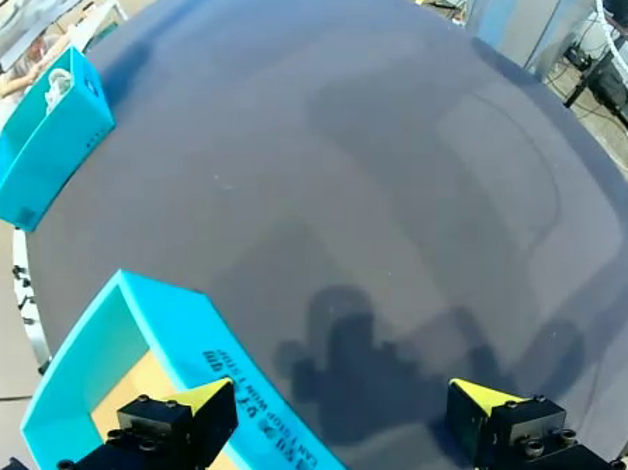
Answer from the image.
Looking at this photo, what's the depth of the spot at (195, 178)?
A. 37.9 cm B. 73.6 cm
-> A
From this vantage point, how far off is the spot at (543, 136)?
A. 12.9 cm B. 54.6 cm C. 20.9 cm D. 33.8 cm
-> D
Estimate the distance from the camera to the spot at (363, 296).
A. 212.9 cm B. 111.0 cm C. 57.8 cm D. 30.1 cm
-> D
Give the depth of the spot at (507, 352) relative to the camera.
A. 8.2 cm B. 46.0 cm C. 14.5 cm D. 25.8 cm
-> D
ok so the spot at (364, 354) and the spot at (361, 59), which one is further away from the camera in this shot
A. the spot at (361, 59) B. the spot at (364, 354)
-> A
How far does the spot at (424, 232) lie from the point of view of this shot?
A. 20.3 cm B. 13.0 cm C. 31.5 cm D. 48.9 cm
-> C
